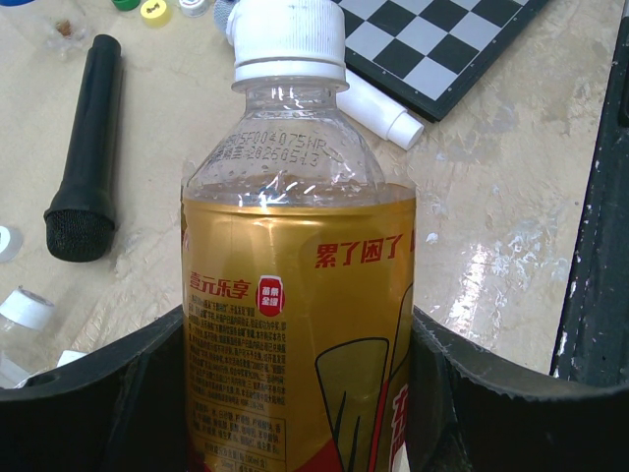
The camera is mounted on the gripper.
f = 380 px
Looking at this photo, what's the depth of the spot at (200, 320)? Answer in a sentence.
The spot at (200, 320) lies at roughly 95 mm from the camera.
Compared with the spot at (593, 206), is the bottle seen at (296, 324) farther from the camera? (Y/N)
N
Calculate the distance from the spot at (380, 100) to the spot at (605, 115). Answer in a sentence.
The spot at (380, 100) and the spot at (605, 115) are 204 mm apart.
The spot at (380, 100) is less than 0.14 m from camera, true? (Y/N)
N
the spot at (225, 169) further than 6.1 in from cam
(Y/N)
N
